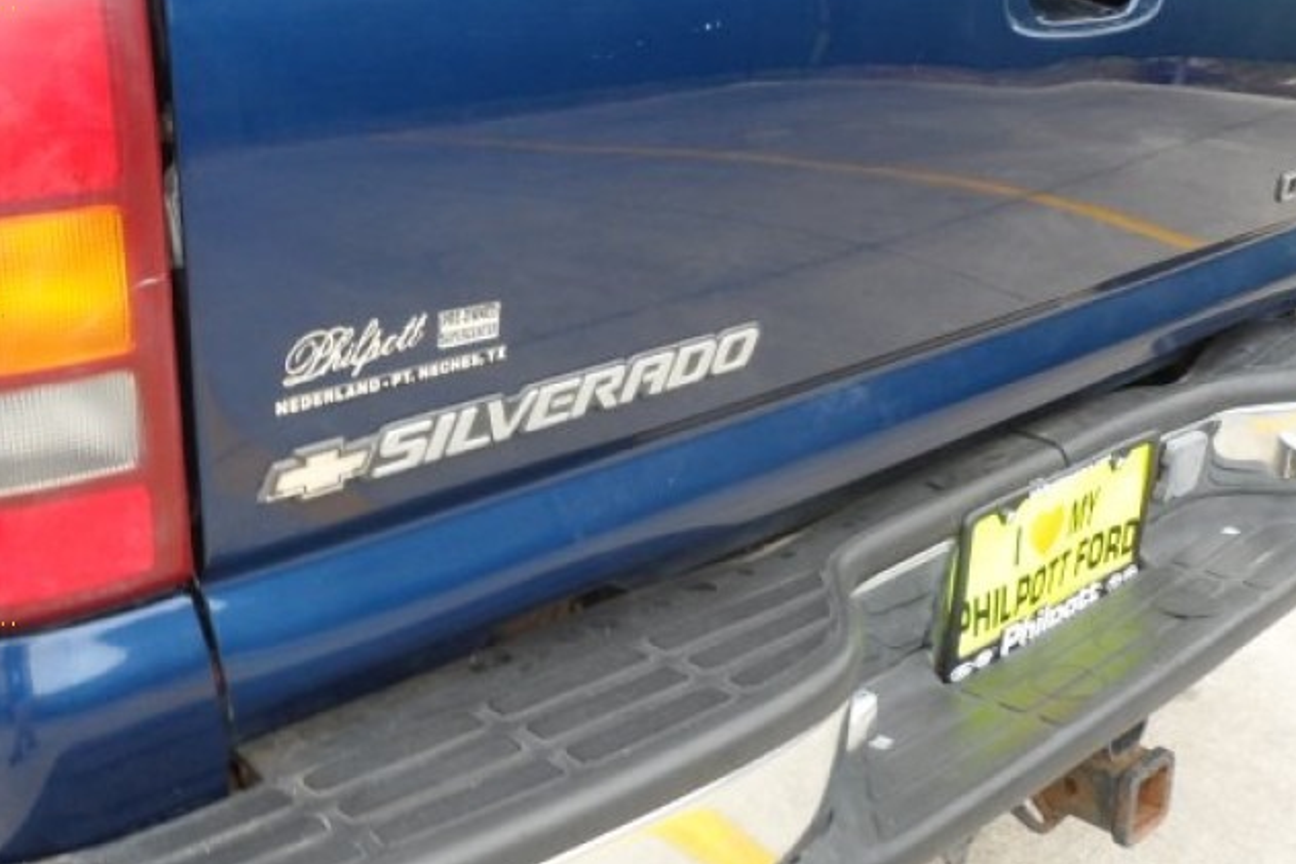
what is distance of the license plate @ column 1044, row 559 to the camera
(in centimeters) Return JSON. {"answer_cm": 209.2}
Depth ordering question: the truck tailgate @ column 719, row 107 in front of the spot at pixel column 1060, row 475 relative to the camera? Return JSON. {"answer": true}
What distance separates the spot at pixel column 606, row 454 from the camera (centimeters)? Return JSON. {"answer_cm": 180.1}
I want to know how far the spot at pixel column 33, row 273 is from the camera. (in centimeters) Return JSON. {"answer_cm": 145.9}
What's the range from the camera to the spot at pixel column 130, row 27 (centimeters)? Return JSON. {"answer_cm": 145.1}
